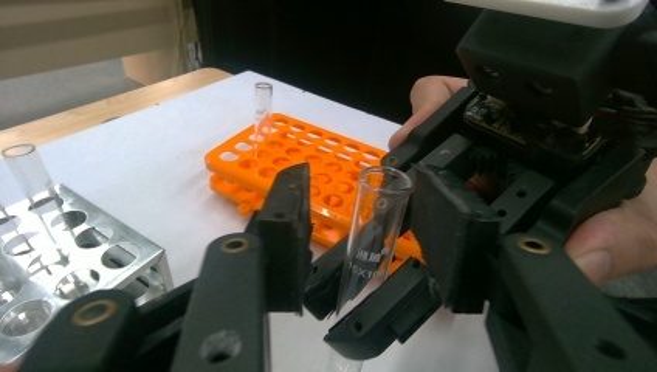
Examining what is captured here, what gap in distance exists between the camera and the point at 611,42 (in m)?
0.083

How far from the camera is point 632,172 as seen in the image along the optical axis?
0.349 feet

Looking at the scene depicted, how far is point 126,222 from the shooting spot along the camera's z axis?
0.996 feet

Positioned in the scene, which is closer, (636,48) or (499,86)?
(636,48)

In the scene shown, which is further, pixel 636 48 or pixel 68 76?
pixel 68 76

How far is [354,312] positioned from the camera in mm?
105

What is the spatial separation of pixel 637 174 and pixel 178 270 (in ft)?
0.933

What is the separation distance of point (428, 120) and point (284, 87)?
0.472m

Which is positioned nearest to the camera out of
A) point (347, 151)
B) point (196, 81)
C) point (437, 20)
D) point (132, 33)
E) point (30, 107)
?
point (347, 151)

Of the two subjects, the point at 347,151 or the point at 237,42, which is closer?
the point at 347,151

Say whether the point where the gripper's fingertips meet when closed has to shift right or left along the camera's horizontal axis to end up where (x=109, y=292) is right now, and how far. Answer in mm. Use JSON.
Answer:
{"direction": "left", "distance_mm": 50}

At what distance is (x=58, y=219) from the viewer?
0.666 ft

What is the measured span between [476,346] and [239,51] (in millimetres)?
1420

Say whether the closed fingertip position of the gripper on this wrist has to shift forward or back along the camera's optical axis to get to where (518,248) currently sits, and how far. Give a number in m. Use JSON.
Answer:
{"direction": "back", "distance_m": 0.044}

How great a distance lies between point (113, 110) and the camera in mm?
494

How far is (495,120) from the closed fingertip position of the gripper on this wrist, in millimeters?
61

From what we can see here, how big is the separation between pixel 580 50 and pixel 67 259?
241 mm

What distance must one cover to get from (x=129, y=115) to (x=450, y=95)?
437 mm

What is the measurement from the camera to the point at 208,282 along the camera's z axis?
0.197ft

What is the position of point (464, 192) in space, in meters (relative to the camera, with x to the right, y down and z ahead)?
(0.033, 0.002, 0.081)

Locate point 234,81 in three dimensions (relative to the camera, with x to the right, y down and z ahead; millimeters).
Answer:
(-160, -180, 576)

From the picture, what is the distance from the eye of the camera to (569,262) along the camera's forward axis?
2.51 inches

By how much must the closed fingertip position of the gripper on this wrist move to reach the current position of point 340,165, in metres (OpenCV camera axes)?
(0.002, -0.023, 0.220)

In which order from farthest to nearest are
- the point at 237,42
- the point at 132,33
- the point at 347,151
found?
the point at 132,33, the point at 237,42, the point at 347,151

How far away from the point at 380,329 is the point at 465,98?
3.83 inches

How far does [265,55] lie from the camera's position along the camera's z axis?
4.610 ft

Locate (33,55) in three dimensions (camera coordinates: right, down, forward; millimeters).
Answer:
(-1124, -500, 1274)
